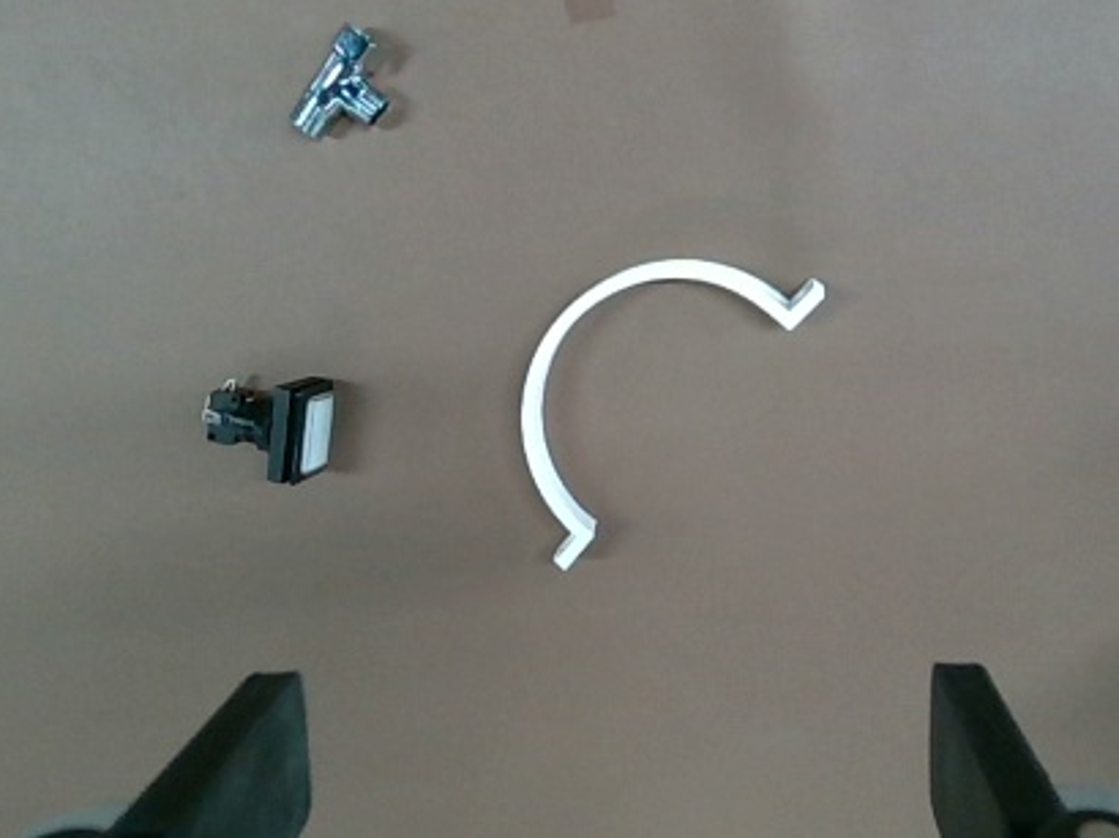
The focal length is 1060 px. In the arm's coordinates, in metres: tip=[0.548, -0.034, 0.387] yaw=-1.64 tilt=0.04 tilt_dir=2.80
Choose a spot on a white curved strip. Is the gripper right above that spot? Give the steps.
White curved strip: pixel (787, 312)
Spot straight below the gripper: (679, 315)
Error right in the picture ≈ 0.055 m
Error up in the picture ≈ 0.003 m
Picture right, in the arm's axes = (cos(yaw), sin(yaw)) = (cos(-1.64), sin(-1.64)) = (-0.069, -0.998)
Picture up, in the arm's axes = (-sin(yaw), cos(yaw)) = (0.998, -0.069)
Move = error right × picture right + error up × picture up = 0.055 × (-0.069, -0.998) + 0.003 × (0.998, -0.069) = (-0.001, -0.055) m
New position = tip + move = (0.548, -0.034) + (-0.001, -0.055) = (0.547, -0.089) m
Distance to move = √((-0.001)² + (-0.055)²) = 0.055 m
Lined up (within 0.02 m)? 0.055 ≥ 0.02, so no
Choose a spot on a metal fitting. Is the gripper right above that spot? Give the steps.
Metal fitting: pixel (339, 88)
Spot straight below the gripper: (679, 315)
Error right in the picture ≈ -0.167 m
Error up in the picture ≈ 0.120 m
Picture right, in the arm's axes = (cos(yaw), sin(yaw)) = (cos(-1.64), sin(-1.64)) = (-0.069, -0.998)
Picture up, in the arm's axes = (-sin(yaw), cos(yaw)) = (0.998, -0.069)
Move = error right × picture right + error up × picture up = -0.167 × (-0.069, -0.998) + 0.120 × (0.998, -0.069) = (0.131, 0.158) m
New position = tip + move = (0.548, -0.034) + (0.131, 0.158) = (0.679, 0.124) m
Distance to move = √(0.131² + 0.158²) = 0.205 m
Lined up (within 0.02 m)? 0.205 ≥ 0.02, so no
